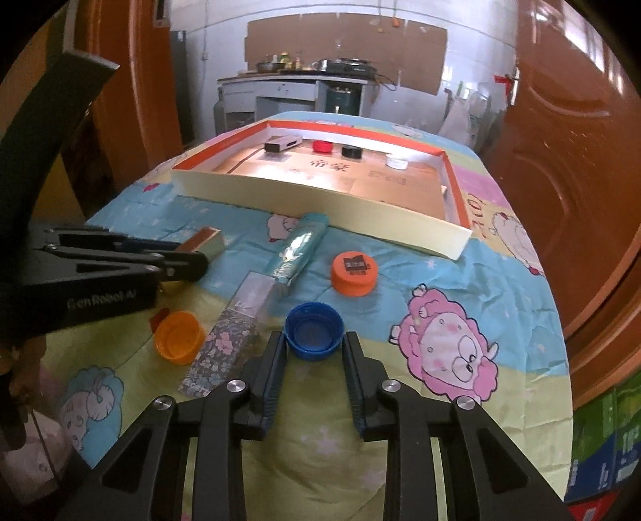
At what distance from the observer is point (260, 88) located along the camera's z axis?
1446mm

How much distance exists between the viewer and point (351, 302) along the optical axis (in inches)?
5.96

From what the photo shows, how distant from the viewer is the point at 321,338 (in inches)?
4.89

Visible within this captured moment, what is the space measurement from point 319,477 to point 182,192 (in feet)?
0.925

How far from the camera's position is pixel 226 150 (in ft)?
0.982

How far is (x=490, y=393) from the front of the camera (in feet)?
0.354

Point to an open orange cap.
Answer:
(178,336)

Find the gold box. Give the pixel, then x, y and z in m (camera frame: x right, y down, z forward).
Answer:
(210, 240), at (-0.076, -0.025, 0.168)

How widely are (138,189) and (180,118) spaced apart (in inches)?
108.00

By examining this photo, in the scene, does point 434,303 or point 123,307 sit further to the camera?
point 434,303

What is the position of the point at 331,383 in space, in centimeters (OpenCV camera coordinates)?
(0.8, 5.5, 11.7)

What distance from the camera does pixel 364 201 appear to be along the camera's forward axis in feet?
0.582

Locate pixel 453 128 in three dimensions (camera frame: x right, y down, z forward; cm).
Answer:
(80.4, -85.2, 109.3)

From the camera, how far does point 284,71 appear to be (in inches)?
51.70

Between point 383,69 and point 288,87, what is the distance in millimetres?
816

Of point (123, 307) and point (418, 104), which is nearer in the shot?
point (123, 307)

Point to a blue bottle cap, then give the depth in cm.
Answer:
[315, 330], 12.6 cm

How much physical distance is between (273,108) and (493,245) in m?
2.126

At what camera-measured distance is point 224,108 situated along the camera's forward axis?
1.661 m

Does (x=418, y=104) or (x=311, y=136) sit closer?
(x=311, y=136)
